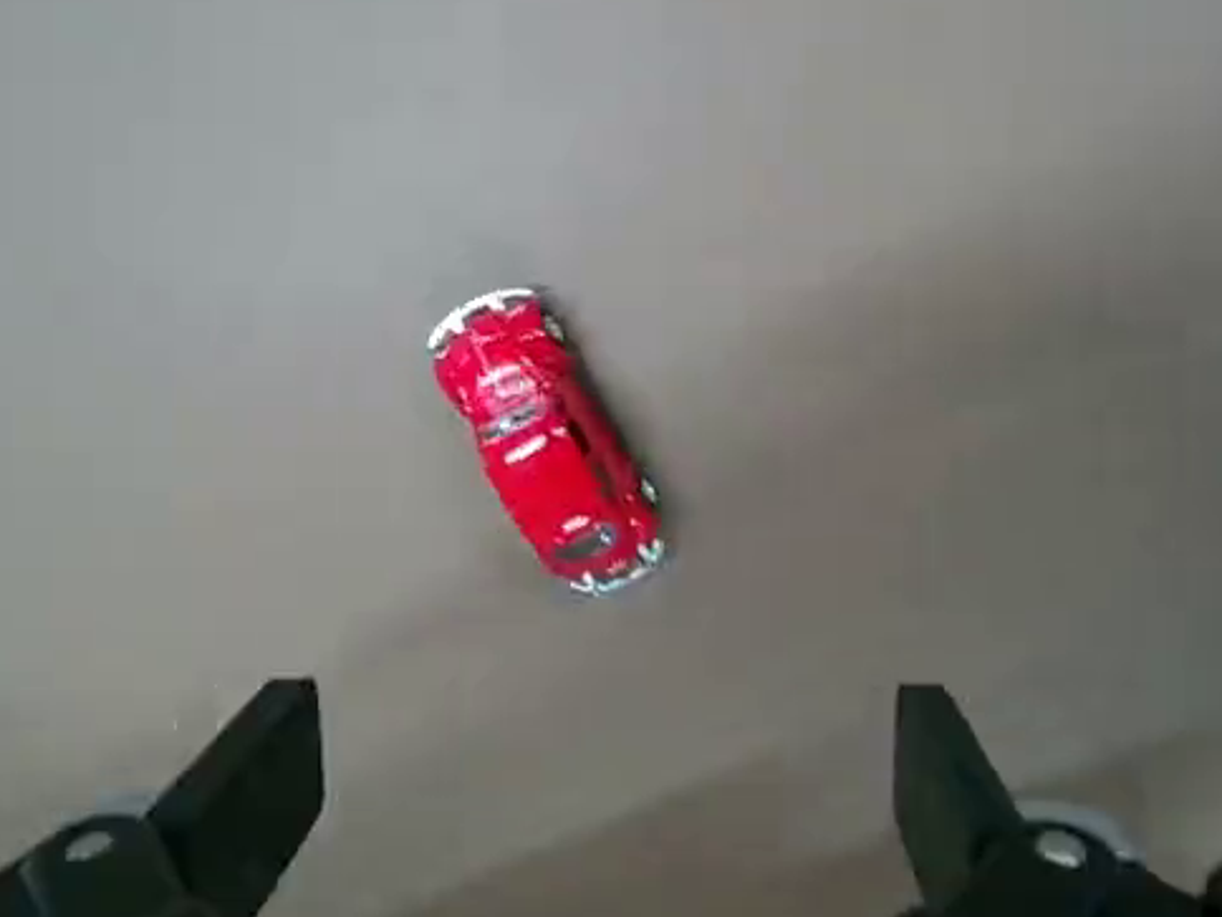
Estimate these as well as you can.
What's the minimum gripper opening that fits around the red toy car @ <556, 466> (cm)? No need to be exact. About 5 centimeters.
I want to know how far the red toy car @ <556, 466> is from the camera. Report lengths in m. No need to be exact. I'd estimate 0.34 meters.
